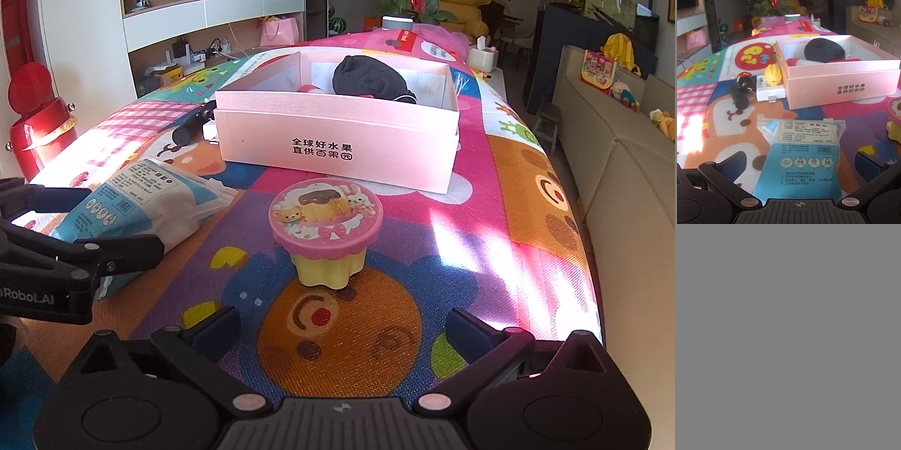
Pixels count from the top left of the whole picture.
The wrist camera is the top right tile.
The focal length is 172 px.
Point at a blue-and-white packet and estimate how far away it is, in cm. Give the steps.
Location: (799, 154)
Edge pixels: (765, 160), (838, 163)
Size in pixels = √((838 − 765)² + (163 − 160)²) = 73 px
Actual size ≈ 5.8 cm
Depth = focal length × actual size ÷ size in pixels = 172 × 5.8 ÷ 73 = 13.7 cm
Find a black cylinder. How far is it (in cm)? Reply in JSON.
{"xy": [740, 98], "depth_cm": 26.2}
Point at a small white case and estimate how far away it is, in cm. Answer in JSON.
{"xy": [770, 93], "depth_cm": 27.6}
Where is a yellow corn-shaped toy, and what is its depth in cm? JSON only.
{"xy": [773, 74], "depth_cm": 27.5}
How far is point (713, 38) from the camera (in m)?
2.431
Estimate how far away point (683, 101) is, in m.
0.296
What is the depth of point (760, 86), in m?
0.302
